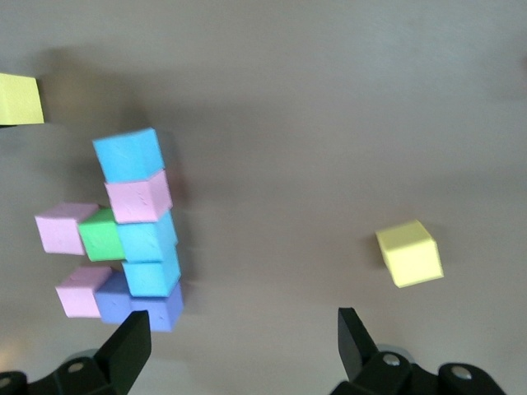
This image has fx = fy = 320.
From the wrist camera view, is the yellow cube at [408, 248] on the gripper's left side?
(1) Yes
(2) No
(2) No
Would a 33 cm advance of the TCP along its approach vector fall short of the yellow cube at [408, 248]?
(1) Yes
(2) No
(2) No
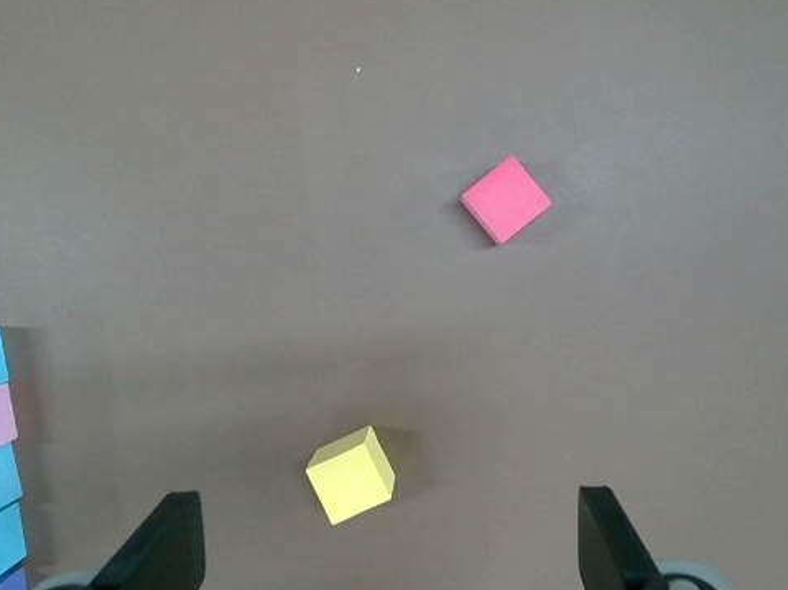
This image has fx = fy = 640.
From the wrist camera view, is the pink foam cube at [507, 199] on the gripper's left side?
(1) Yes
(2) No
(2) No
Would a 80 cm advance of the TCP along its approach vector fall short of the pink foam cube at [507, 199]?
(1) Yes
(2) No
(2) No
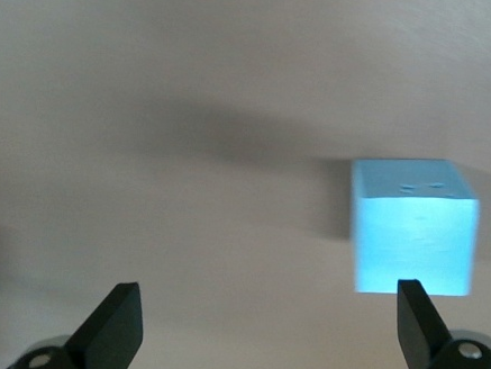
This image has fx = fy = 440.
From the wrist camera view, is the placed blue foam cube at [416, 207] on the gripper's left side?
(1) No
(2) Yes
(1) No
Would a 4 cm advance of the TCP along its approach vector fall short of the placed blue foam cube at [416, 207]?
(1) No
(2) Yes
(2) Yes
